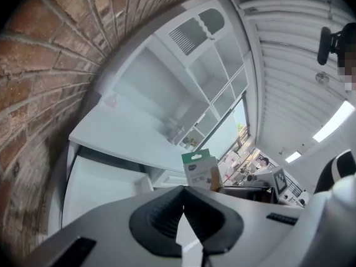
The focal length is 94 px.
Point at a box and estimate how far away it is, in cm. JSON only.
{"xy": [200, 168], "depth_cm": 18.6}
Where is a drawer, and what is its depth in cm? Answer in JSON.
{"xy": [105, 182], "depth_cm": 33.7}
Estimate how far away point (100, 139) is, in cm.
26.3
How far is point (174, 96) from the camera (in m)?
0.920
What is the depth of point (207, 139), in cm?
213.4
